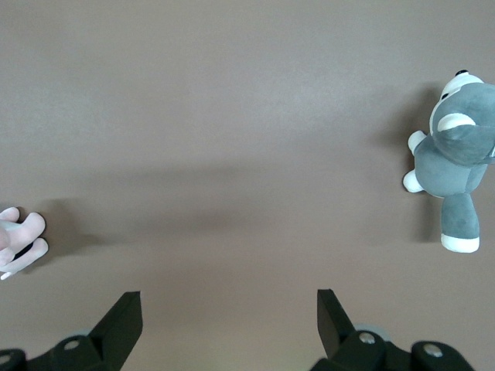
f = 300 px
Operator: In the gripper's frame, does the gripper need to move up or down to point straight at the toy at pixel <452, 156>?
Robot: up
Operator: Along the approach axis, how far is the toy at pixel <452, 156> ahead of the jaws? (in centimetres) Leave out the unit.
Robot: 27.4
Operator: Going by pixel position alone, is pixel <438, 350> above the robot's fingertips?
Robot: no
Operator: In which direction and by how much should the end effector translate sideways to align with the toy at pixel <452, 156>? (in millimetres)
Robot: right by 309
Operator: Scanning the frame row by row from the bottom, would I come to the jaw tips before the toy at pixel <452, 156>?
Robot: yes
